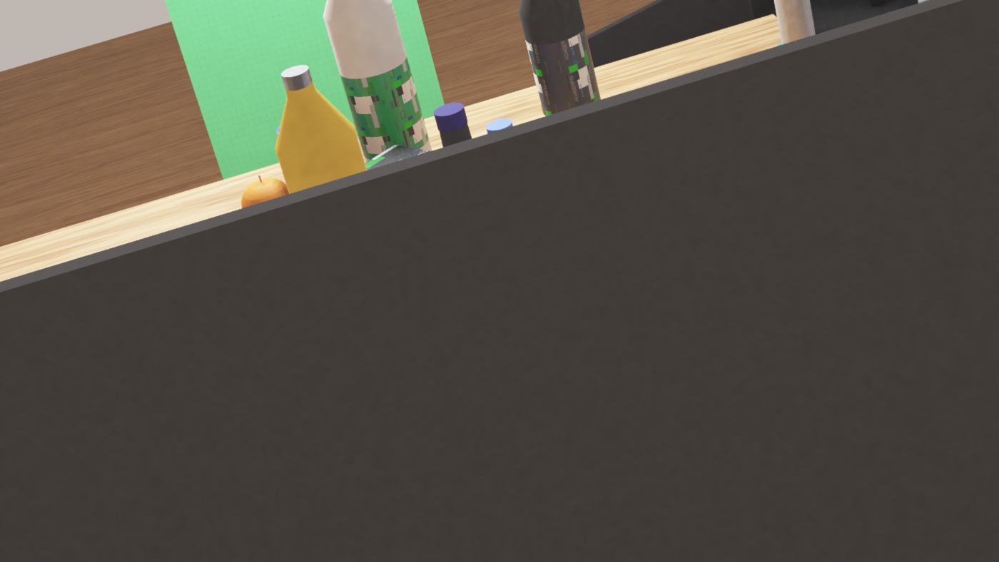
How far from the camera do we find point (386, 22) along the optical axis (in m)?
2.403

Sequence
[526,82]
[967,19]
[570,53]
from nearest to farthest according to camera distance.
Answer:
1. [967,19]
2. [570,53]
3. [526,82]

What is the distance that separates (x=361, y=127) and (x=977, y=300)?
105.0 centimetres

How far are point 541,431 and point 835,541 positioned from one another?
0.980ft

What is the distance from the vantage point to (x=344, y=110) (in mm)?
3410

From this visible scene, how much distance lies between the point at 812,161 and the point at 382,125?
100.9 cm

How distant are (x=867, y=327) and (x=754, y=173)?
180 mm

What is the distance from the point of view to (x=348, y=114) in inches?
134.41

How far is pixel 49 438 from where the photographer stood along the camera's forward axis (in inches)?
58.49

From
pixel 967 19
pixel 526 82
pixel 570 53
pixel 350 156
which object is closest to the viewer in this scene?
pixel 967 19

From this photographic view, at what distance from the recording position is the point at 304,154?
6.647ft

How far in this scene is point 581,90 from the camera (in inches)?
95.31

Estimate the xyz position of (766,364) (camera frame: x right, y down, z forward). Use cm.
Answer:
(22.0, 6.9, 159.4)

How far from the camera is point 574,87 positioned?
241.5cm

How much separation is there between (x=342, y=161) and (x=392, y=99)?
41.2cm

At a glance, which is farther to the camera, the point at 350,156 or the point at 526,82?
the point at 526,82

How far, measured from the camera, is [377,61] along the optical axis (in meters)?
2.411

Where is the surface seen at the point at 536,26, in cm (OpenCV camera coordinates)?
(4.5, -31.4, 238.2)

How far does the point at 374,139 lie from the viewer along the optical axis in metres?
2.461

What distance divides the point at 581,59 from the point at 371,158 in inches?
11.88

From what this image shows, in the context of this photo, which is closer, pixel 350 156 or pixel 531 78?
pixel 350 156

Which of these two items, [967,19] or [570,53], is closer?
[967,19]

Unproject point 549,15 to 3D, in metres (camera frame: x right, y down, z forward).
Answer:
(0.062, -0.326, 2.371)
